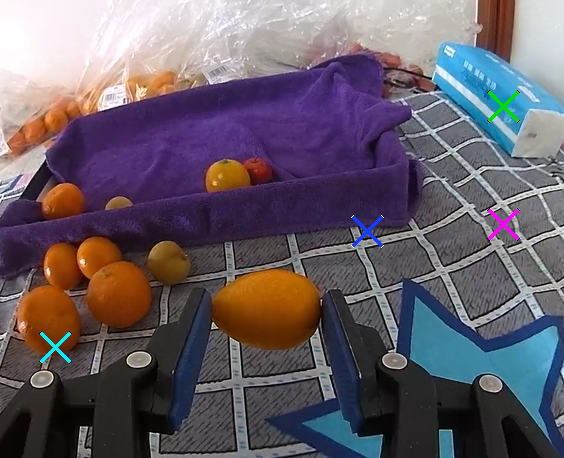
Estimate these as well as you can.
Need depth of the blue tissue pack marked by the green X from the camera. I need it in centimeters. Roughly 24.1 centimeters.
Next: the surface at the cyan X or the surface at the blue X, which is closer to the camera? the surface at the cyan X
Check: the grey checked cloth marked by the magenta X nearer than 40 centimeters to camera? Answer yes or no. yes
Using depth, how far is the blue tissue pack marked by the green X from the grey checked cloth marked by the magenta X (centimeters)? Around 12.9 centimeters.
